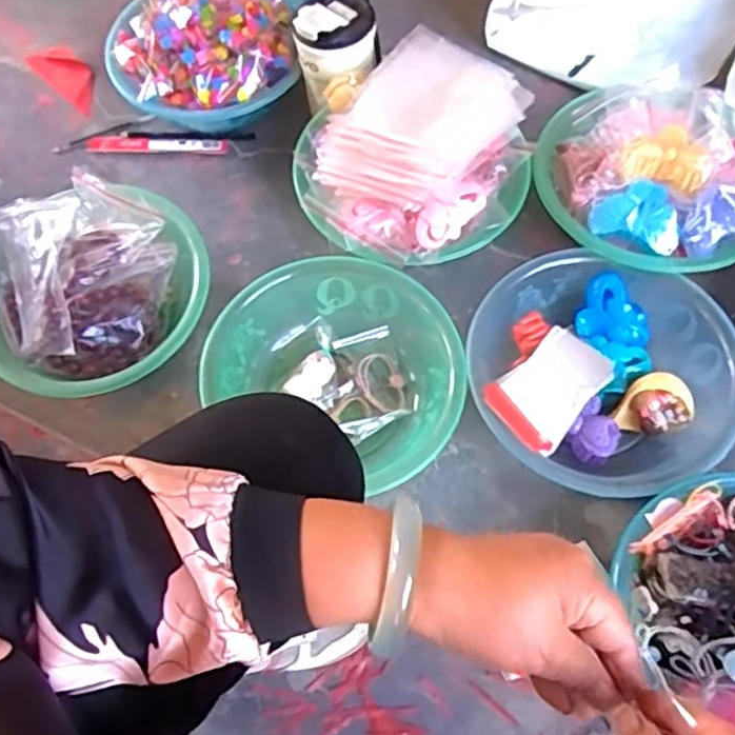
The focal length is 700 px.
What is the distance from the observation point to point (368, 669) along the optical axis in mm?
760

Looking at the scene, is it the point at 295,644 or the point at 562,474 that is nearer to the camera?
the point at 562,474

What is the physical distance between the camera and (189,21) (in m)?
0.793

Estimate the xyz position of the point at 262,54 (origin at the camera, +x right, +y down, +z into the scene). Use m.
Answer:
(-0.122, -0.355, 0.803)

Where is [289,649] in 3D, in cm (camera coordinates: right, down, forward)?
(-8.4, 29.7, 72.4)

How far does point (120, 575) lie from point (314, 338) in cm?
42.7

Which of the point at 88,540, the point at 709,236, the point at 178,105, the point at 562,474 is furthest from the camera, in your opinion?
the point at 178,105

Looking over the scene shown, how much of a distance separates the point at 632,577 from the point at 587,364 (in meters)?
0.194

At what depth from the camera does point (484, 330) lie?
0.679 m

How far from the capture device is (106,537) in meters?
0.315

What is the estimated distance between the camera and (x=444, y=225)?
26.97 inches

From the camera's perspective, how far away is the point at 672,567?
20.98 inches

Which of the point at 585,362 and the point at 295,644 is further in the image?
the point at 295,644

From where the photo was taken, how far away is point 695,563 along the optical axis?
54.0 centimetres

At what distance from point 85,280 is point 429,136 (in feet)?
1.208

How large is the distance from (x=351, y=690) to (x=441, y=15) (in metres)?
0.871

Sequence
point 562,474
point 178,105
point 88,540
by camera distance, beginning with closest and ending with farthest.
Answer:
point 88,540 < point 562,474 < point 178,105

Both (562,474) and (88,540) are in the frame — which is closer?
(88,540)

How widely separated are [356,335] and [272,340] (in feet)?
0.283

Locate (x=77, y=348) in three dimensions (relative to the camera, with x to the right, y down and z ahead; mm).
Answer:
(-292, -19, 687)

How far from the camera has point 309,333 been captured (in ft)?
2.357

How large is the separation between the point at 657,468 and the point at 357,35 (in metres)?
0.525

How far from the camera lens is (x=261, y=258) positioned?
792 mm
